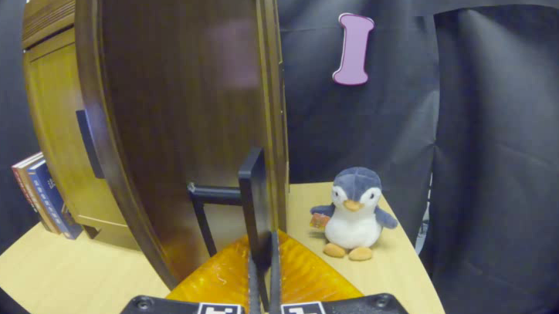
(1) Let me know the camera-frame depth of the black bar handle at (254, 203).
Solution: 4.2 inches
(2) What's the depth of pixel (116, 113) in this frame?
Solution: 3.4 inches
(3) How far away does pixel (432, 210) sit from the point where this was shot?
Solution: 35.4 inches
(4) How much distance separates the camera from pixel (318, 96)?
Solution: 34.8 inches
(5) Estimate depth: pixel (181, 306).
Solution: 2.6 inches
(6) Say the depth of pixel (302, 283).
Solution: 3.6 inches
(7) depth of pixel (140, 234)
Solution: 4.4 inches
